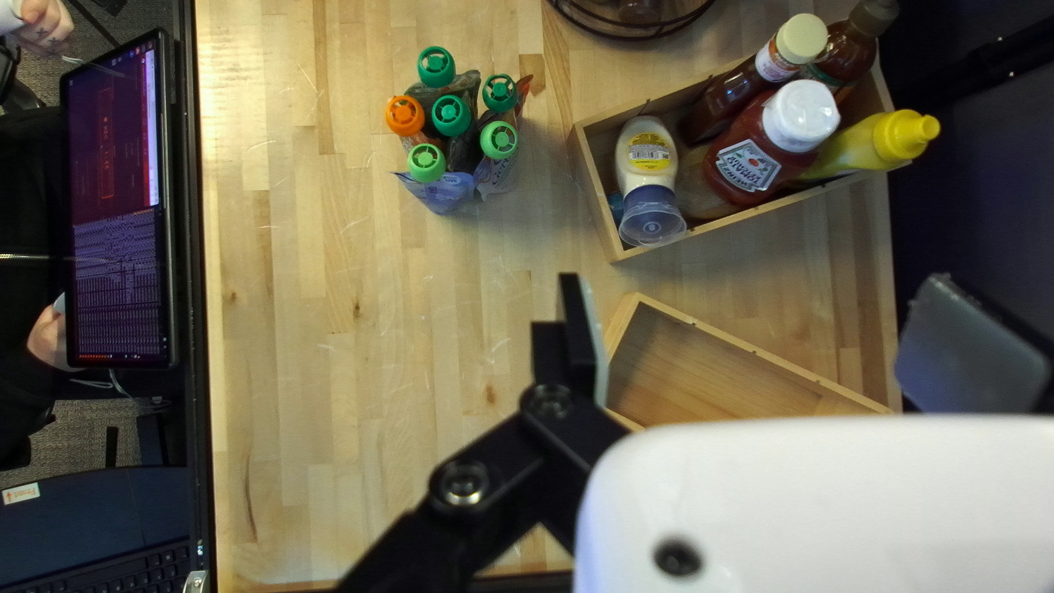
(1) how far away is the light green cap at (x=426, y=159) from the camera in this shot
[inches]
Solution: 19.2 in
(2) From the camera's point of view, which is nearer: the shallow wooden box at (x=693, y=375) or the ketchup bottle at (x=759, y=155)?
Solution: the ketchup bottle
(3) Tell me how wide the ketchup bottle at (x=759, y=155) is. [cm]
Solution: 7.2 cm
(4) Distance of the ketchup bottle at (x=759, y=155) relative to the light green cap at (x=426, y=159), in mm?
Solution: 287 mm
